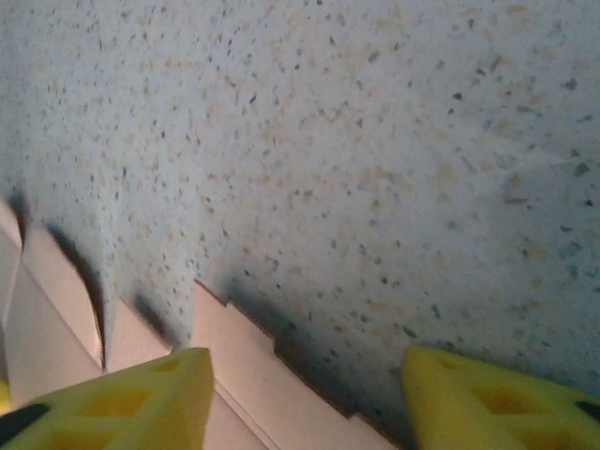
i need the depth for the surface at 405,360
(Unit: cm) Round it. 9cm.
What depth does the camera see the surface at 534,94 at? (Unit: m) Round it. 0.08m.
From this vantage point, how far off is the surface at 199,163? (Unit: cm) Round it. 13cm.
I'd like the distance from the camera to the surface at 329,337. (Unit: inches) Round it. 4in.
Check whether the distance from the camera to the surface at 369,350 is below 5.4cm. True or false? False.
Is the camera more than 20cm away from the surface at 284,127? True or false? False.
